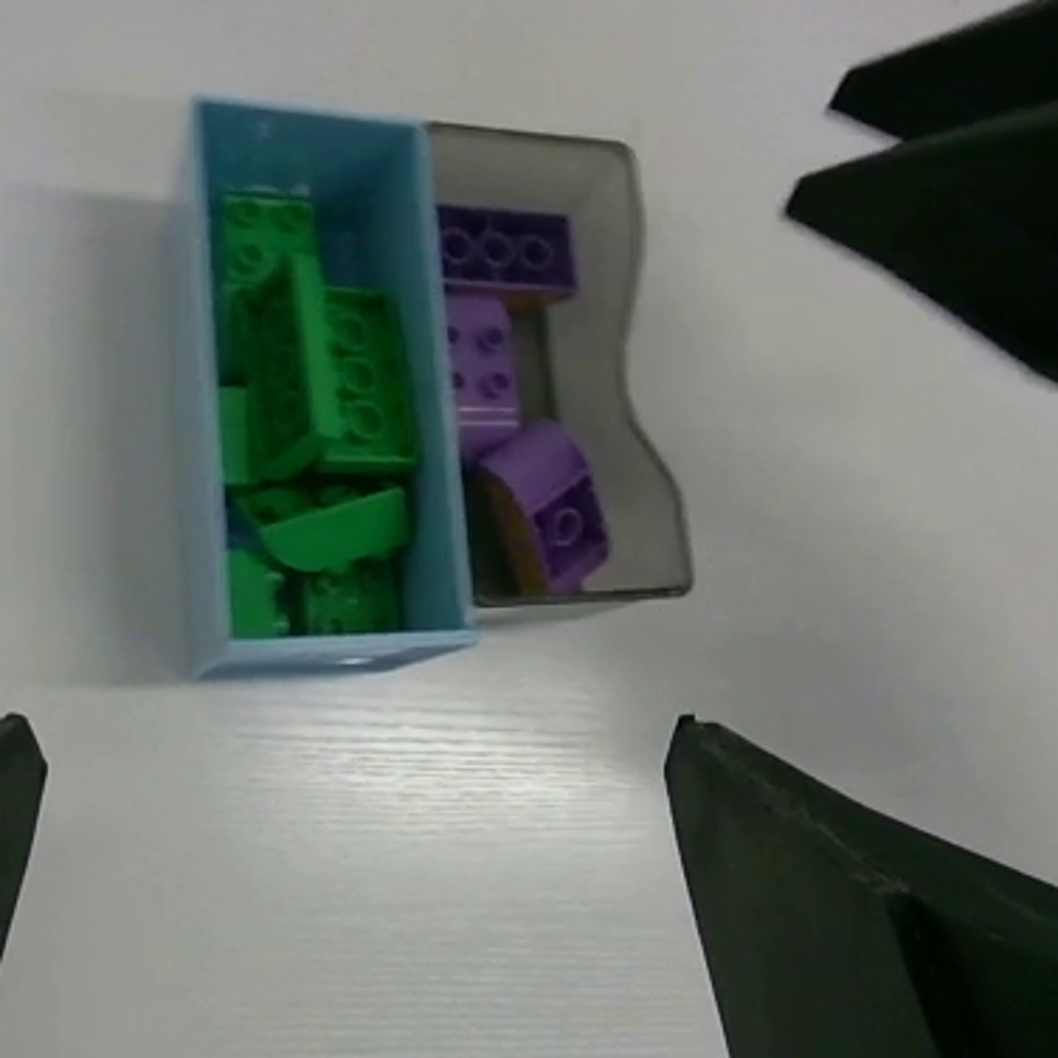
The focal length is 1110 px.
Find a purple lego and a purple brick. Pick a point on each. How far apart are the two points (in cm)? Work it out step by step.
Purple lego: at (536, 479), depth ≈ 37.0 cm
Purple brick: at (485, 384), depth ≈ 36.9 cm
Offset in the image plane ≈ 3.6 cm
Depth offset = 37.0 - 36.9 = 0.1 cm
Distance = sqrt(offset in the image plane^2 + depth offset^2) = sqrt(3.6^2 + 0.1^2) = 3.6 cm
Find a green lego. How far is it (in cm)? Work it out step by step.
Position in the image: (353, 600)
Edges: (300, 601), (398, 594)
Span in the image = sqrt((398 - 300)^2 + (601 - 594)^2) = 98 px
Actual span ≈ 3.3 cm
Depth = focal length * actual span / span in the image = 1110 * 3.3 / 98 = 37.4 cm
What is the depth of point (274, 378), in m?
0.342
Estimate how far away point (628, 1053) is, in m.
0.391
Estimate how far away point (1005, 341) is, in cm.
27.4
